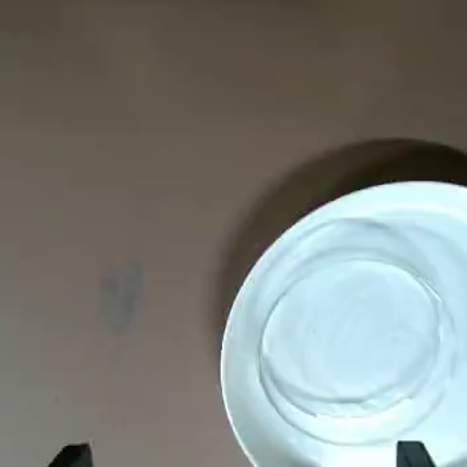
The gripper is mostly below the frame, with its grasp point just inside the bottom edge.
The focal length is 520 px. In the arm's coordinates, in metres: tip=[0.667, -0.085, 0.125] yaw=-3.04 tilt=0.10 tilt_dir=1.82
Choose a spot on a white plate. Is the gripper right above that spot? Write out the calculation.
White plate: pixel (415, 311)
Spot straight below the gripper: (257, 329)
Offset right in the image ≈ 0.082 m
Offset up in the image ≈ 0.006 m
Image right, in the arm's axes = (cos(yaw), sin(yaw)) = (cos(-3.04), sin(-3.04)) = (-0.995, -0.101)
Image up, in the arm's axes = (-sin(yaw), cos(yaw)) = (0.101, -0.995)
Move = offset right · image right + offset up · image up = 0.082 · (-0.995, -0.101) + 0.006 · (0.101, -0.995) = (-0.081, -0.014) m
Goal = tip + move = (0.667, -0.085) + (-0.081, -0.014) = (0.586, -0.099) m
Distance to move = √((-0.081)² + (-0.014)²) = 0.082 m
Lined up (within 0.02 m)? 0.082 ≥ 0.02, so no
